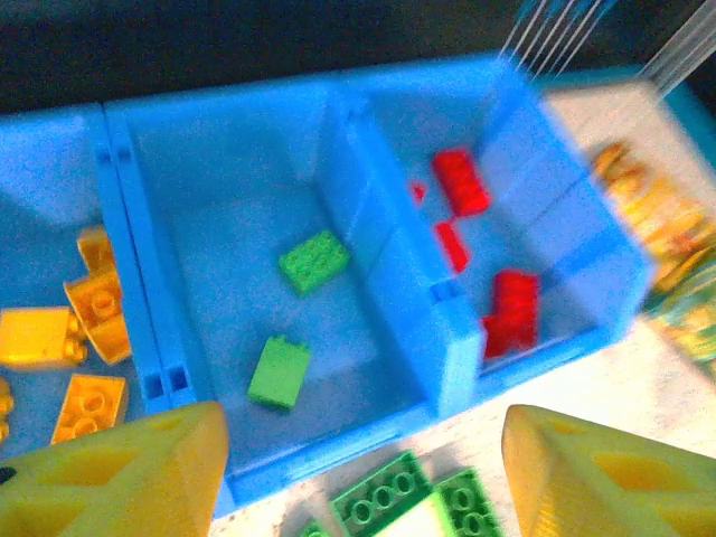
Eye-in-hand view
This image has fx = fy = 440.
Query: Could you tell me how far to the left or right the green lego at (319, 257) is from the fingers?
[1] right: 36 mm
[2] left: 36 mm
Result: [2] left: 36 mm
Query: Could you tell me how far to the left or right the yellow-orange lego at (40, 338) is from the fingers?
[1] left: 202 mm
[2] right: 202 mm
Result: [1] left: 202 mm
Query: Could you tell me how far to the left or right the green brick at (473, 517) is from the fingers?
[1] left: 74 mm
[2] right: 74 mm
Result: [2] right: 74 mm
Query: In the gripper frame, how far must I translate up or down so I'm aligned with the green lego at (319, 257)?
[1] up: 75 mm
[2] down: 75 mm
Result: [2] down: 75 mm
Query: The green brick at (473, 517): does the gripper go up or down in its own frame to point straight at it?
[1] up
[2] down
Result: [2] down
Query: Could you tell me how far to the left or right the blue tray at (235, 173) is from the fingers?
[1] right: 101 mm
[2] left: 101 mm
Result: [2] left: 101 mm
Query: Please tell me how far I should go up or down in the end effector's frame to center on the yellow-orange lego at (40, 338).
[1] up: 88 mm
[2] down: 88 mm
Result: [2] down: 88 mm
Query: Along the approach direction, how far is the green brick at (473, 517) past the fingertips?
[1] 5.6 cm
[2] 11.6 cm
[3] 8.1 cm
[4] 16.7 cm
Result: [2] 11.6 cm
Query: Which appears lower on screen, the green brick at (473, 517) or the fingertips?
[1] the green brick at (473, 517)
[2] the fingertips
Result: [1] the green brick at (473, 517)
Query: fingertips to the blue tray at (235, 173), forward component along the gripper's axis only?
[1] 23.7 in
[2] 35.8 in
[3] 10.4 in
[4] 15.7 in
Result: [3] 10.4 in
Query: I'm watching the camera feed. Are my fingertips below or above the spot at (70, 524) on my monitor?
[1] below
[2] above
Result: [2] above
